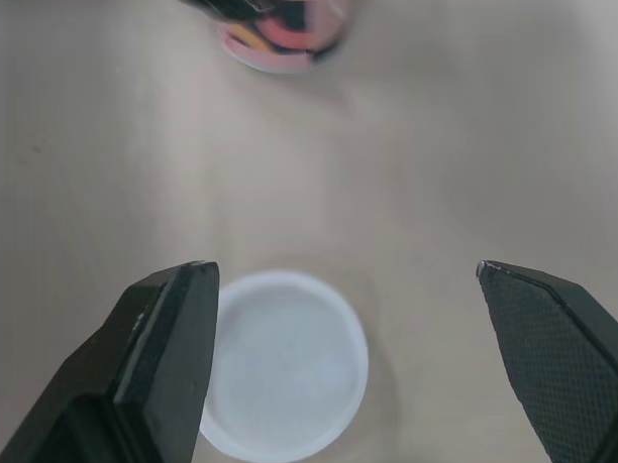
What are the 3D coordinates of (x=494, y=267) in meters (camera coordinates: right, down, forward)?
(0.044, 0.009, 0.095)

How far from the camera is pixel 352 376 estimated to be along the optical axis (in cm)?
14.3

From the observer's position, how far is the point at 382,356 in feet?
0.474

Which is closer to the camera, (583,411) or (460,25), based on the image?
(583,411)

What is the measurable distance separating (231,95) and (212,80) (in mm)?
14

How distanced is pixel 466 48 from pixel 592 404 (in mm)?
172

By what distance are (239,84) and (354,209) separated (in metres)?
0.085

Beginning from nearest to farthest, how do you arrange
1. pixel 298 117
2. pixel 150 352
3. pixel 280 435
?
pixel 150 352
pixel 280 435
pixel 298 117

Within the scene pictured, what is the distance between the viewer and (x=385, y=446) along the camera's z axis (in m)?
0.134

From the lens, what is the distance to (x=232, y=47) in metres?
0.195

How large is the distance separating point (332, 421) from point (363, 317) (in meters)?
0.038

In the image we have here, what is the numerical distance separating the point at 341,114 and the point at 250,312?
97mm

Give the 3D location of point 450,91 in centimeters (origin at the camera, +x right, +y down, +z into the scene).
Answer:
(6.5, -6.4, 18.2)

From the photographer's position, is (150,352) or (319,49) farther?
(319,49)

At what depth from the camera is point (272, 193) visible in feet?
0.563

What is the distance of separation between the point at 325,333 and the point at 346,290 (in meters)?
0.018

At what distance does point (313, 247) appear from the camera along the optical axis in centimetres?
16.1

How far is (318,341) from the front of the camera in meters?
0.148

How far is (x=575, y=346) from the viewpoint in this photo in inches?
2.62

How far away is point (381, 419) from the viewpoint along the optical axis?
0.449ft

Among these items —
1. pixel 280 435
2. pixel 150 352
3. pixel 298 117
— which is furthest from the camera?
pixel 298 117

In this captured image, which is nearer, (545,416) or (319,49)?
(545,416)

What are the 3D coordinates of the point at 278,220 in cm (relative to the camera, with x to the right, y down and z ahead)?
(-1.3, -0.5, 16.7)
